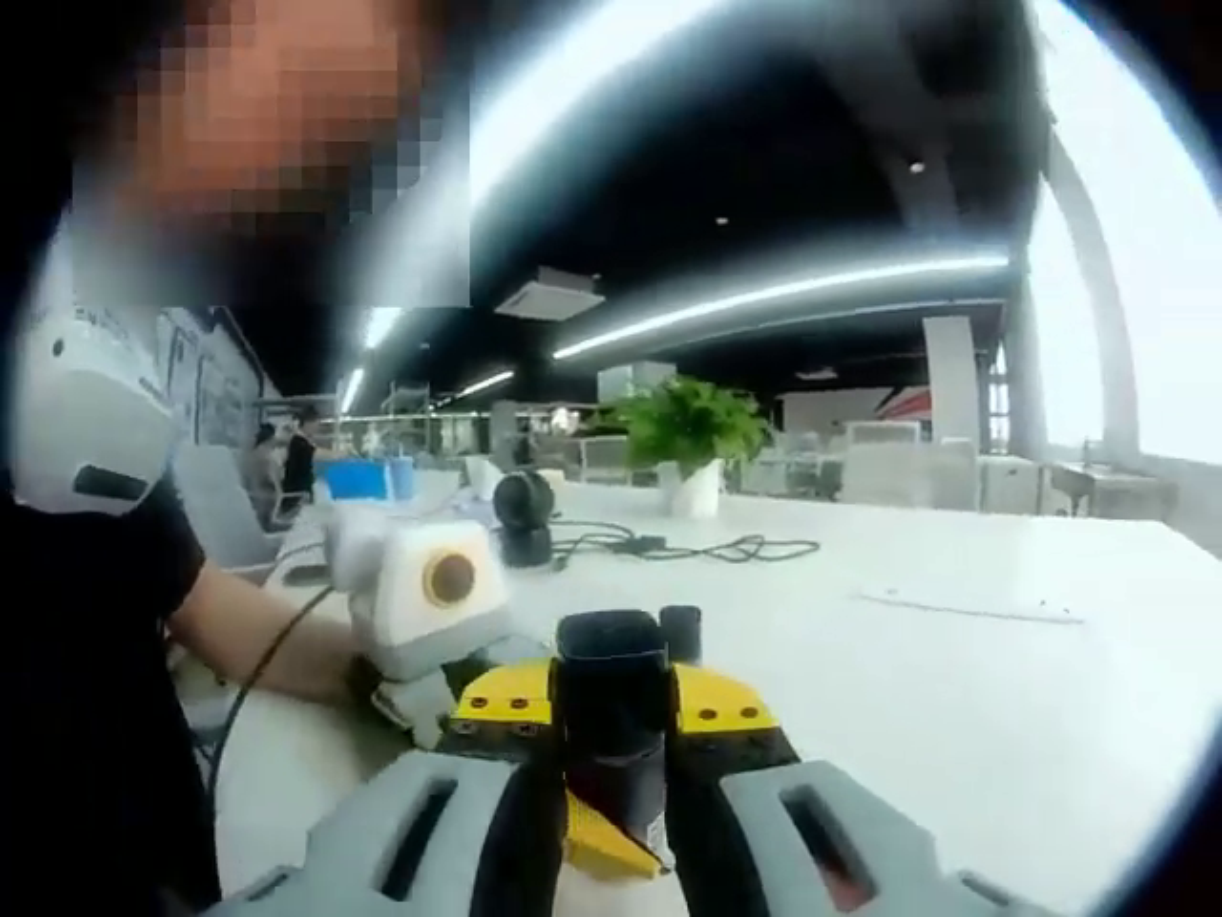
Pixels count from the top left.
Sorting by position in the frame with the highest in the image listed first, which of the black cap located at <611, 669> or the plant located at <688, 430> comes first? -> the plant
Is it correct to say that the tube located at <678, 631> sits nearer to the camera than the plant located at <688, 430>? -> yes
